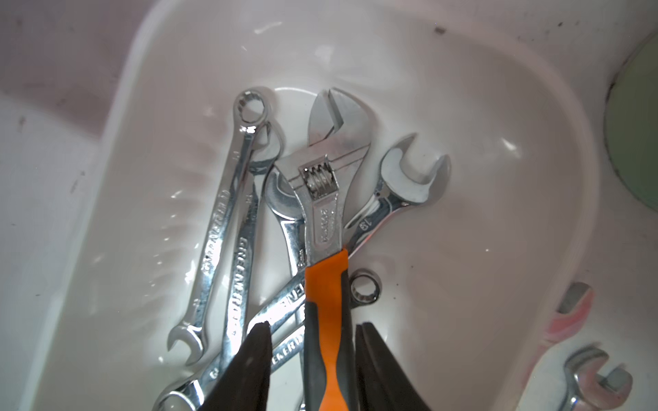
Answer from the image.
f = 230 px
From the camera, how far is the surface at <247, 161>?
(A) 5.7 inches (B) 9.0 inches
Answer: (A)
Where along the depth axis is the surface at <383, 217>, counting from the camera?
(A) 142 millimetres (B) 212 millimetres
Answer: (A)
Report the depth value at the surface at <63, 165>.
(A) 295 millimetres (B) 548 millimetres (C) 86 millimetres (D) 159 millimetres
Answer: (D)
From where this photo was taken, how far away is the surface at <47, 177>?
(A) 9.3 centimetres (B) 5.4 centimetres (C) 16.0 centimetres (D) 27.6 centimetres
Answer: (C)
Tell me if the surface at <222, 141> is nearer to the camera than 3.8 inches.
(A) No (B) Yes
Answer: (A)
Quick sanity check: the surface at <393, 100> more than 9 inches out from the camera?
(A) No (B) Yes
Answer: (A)
